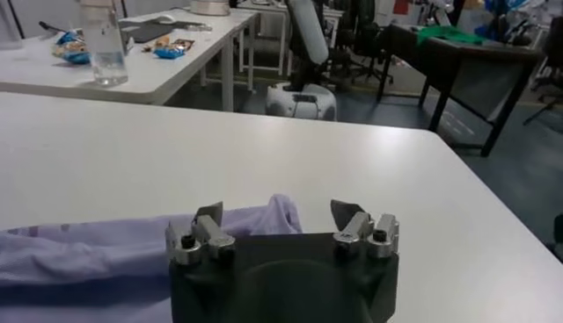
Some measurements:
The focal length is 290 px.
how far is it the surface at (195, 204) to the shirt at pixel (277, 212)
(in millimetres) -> 104 mm
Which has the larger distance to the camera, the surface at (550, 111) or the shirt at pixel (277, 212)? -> the surface at (550, 111)
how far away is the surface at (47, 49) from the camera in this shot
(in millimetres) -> 893 mm
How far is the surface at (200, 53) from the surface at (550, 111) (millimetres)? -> 4078 mm
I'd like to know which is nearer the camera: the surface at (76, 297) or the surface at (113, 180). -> the surface at (76, 297)
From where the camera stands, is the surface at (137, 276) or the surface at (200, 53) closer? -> the surface at (137, 276)
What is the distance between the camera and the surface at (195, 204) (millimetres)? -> 352 mm
